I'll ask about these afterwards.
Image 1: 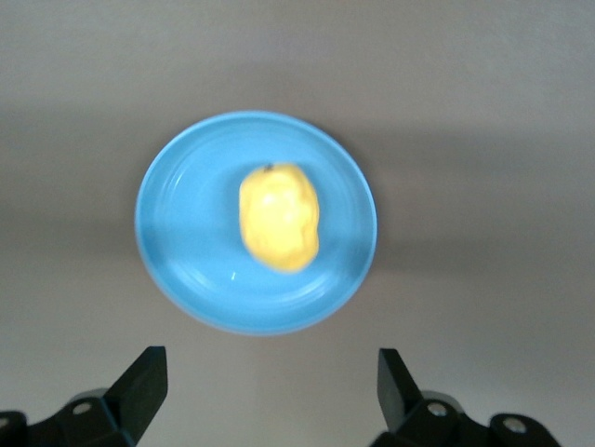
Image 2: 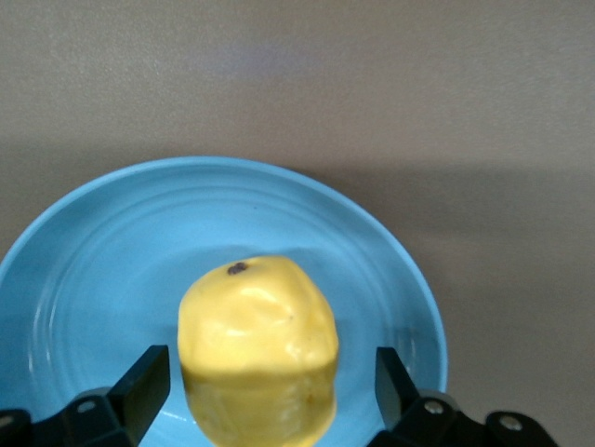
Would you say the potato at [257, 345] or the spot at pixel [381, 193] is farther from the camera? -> The spot at pixel [381, 193]
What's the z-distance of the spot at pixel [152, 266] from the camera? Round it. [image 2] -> 6 inches
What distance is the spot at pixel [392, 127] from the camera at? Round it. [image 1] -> 11 inches
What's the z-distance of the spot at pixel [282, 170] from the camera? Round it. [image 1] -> 10 inches
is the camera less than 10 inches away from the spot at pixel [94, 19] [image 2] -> Yes
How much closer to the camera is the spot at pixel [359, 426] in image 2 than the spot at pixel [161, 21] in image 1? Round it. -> 3 inches
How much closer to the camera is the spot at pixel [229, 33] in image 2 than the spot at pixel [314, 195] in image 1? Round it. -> 5 inches
